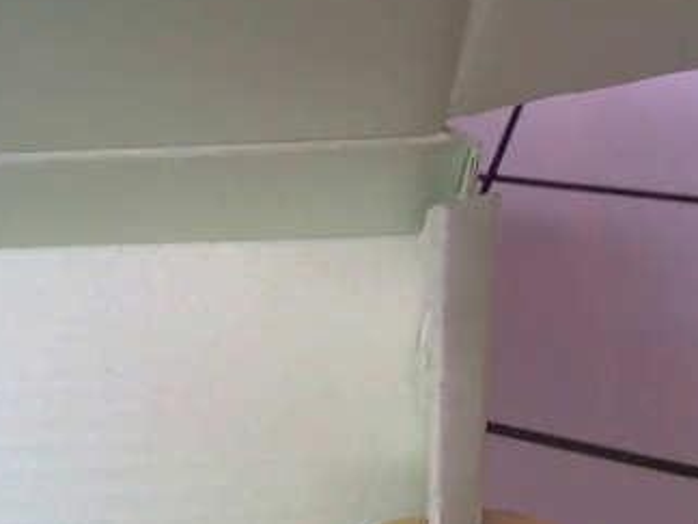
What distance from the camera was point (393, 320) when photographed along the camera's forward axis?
11.6 cm

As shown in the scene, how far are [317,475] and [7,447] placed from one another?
0.140 ft

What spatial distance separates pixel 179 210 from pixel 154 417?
0.093ft

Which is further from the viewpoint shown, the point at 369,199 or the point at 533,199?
the point at 533,199

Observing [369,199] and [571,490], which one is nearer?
[369,199]

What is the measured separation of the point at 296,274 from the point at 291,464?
1.00 inches

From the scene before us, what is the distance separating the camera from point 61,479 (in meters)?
0.119

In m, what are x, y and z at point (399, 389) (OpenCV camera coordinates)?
(0.007, 0.017, 0.114)

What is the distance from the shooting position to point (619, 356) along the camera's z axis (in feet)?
0.844

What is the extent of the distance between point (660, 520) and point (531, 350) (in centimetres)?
6.7

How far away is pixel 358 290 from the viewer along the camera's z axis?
4.60 inches

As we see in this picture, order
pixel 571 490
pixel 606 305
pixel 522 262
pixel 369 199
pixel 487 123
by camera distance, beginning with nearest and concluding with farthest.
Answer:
pixel 369 199 → pixel 571 490 → pixel 606 305 → pixel 522 262 → pixel 487 123

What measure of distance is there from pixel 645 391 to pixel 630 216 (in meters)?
0.069

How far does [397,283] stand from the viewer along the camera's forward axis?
0.116m

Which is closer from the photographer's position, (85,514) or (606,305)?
(85,514)

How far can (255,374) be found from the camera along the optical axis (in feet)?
0.386

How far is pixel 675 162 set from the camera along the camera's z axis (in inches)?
11.75

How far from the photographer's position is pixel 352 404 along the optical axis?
0.115m

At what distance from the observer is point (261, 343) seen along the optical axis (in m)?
0.118

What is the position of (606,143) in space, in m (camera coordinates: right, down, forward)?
(0.097, -0.045, 0.314)

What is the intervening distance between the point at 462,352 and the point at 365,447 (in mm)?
39

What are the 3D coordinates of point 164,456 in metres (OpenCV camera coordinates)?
(-0.024, 0.026, 0.117)

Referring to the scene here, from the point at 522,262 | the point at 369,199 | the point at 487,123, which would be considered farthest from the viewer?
the point at 487,123
